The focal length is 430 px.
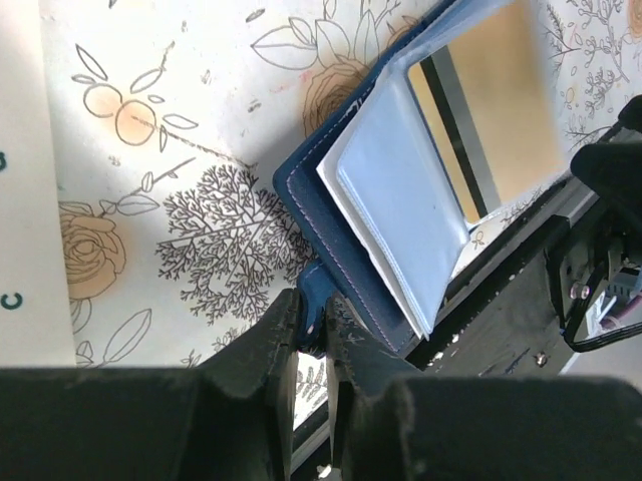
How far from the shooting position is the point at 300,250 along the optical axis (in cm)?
16.8

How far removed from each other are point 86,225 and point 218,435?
99 mm

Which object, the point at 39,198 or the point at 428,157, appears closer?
the point at 39,198

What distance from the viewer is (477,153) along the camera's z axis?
19.9 centimetres

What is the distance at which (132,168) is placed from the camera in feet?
0.42

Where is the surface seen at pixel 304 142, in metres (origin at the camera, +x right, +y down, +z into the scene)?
(-0.006, -0.034, 0.152)

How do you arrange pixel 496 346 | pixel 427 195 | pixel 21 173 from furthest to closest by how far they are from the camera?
1. pixel 496 346
2. pixel 427 195
3. pixel 21 173

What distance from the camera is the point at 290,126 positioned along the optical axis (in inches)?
6.08

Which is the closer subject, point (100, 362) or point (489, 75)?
point (100, 362)

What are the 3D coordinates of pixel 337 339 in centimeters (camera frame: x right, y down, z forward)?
(0.4, 2.3, 9.8)

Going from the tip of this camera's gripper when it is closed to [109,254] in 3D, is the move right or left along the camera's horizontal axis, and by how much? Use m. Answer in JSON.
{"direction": "left", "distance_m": 0.060}

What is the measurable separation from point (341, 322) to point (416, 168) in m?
0.09

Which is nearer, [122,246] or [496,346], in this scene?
[122,246]

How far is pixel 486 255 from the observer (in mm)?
247

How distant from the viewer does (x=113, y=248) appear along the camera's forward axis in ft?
0.42

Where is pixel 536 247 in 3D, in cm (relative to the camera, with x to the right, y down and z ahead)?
(13.7, 0.4, 27.5)

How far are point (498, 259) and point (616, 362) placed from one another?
248 mm

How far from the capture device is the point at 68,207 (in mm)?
119

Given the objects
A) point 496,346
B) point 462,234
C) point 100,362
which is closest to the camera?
point 100,362

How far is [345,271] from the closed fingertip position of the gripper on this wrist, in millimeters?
18

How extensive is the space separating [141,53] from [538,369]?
31.0 cm

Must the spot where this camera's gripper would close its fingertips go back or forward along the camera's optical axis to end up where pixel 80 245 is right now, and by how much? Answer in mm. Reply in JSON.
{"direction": "back", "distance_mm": 26}

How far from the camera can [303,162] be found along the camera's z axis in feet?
0.48

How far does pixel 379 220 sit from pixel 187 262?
0.07 meters

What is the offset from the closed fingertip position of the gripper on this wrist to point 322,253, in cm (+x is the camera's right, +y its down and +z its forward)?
(0.4, -1.6, 0.5)

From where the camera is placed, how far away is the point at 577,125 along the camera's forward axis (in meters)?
0.27

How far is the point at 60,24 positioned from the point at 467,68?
0.15 m
